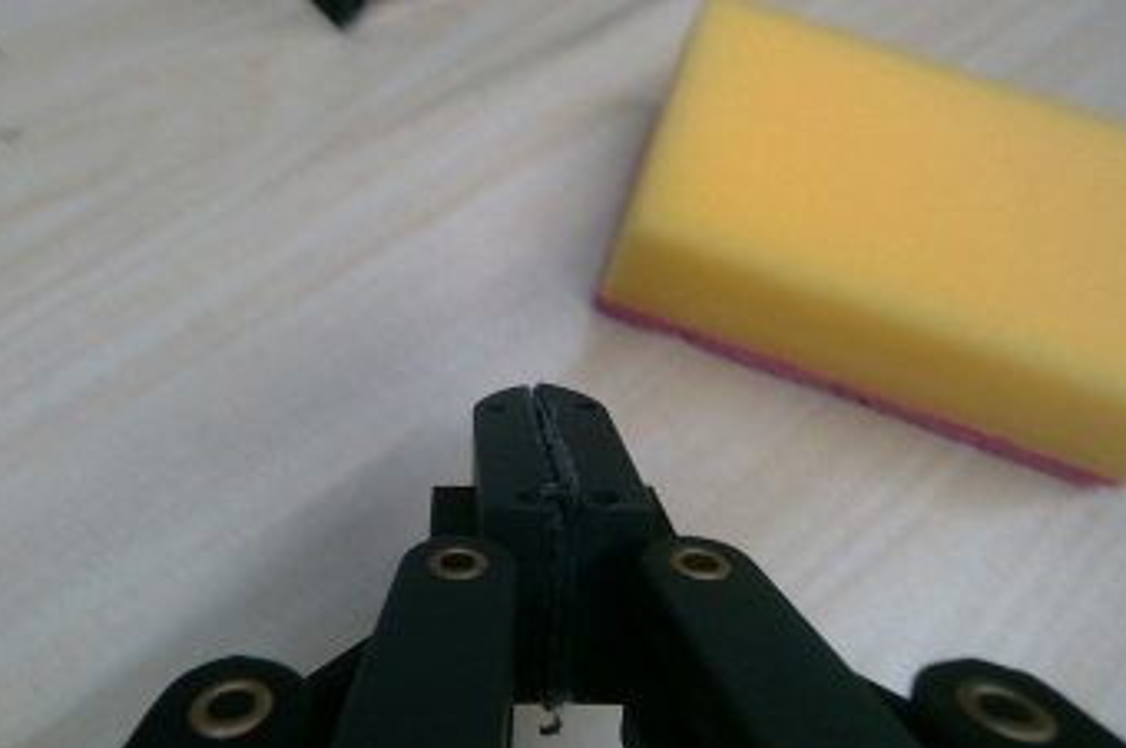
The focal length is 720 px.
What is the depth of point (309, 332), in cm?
14.6
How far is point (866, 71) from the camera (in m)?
0.149
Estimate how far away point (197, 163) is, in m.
0.161
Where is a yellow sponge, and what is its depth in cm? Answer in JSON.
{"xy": [912, 249], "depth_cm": 13.1}
